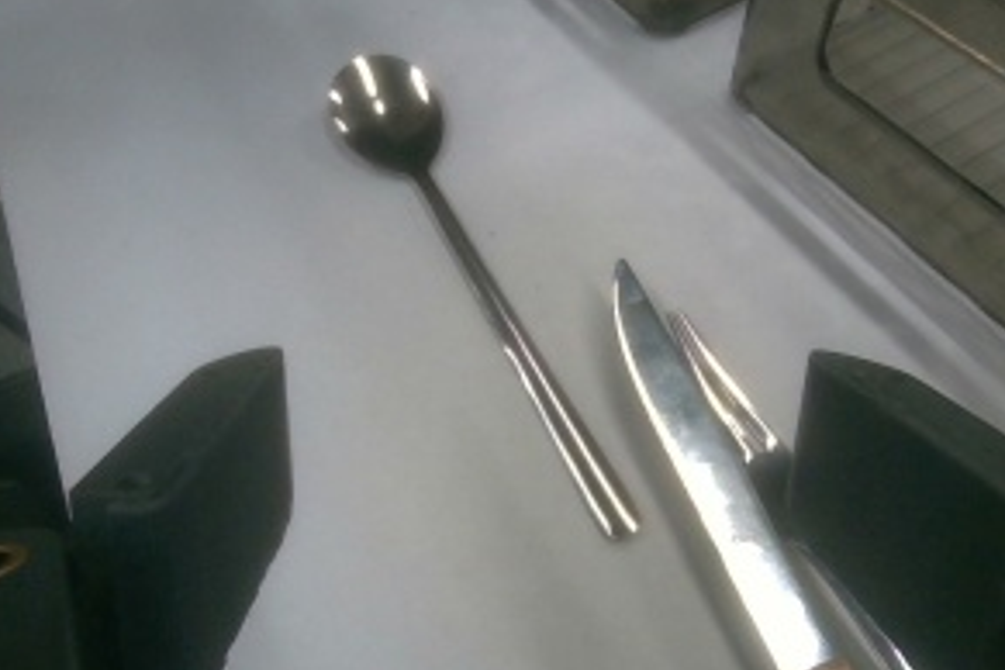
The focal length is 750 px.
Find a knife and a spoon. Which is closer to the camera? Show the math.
Knife: at (702, 454), depth ~ 17.7 cm
Spoon: at (385, 101), depth ~ 25.4 cm
Depths: 17.7 < 25.4
Closer: knife
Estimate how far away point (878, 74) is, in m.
0.195
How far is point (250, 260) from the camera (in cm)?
23.8
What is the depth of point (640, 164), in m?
0.243
